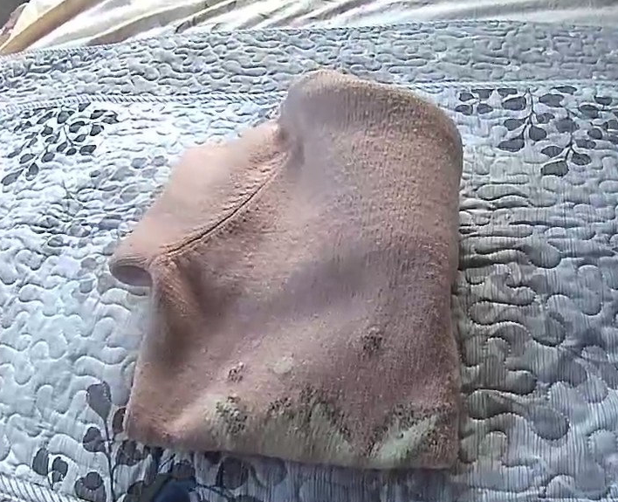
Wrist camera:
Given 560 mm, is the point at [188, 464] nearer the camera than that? Yes
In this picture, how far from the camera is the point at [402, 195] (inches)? 13.2 in or so.
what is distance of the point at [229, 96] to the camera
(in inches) It's 24.7 in away.
